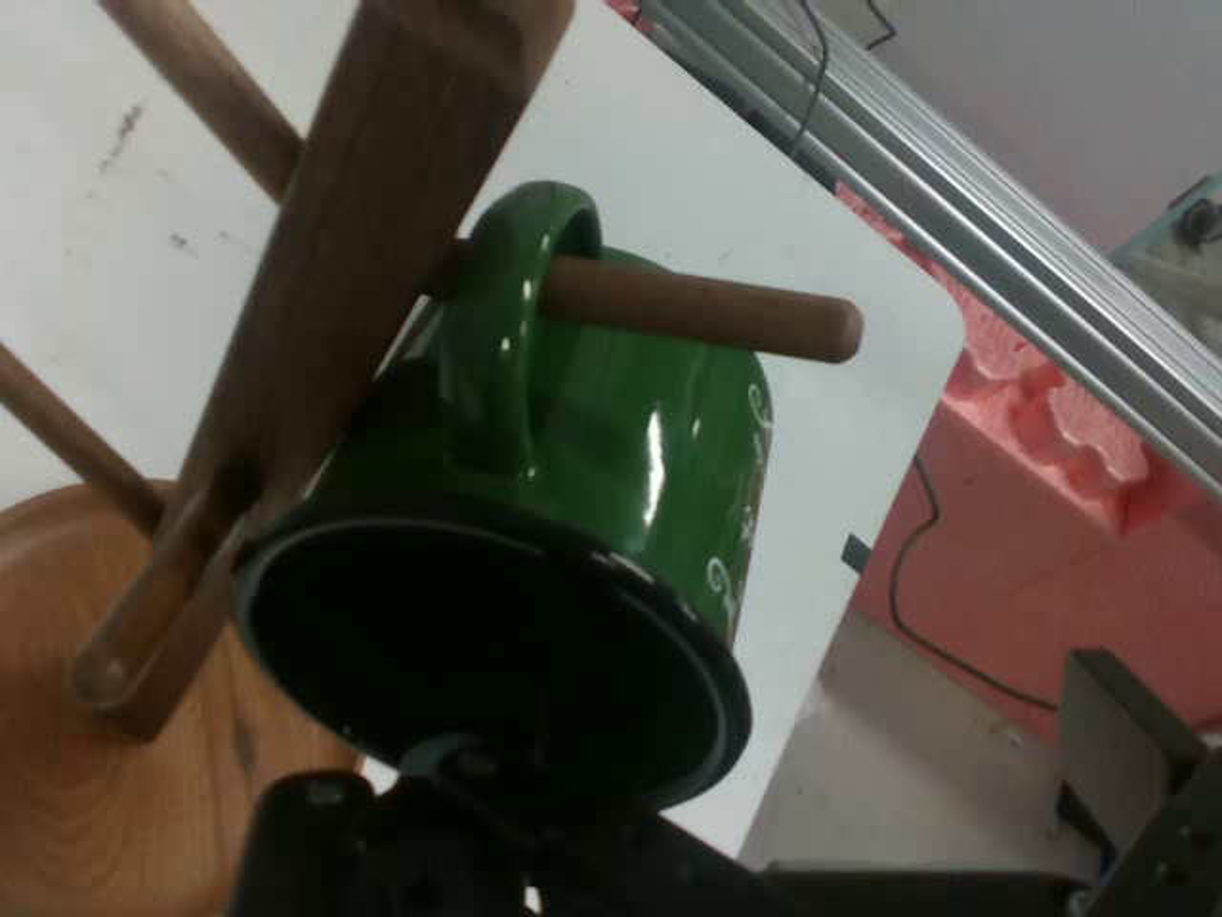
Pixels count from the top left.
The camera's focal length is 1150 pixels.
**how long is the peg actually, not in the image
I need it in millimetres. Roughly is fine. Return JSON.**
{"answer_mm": 46}

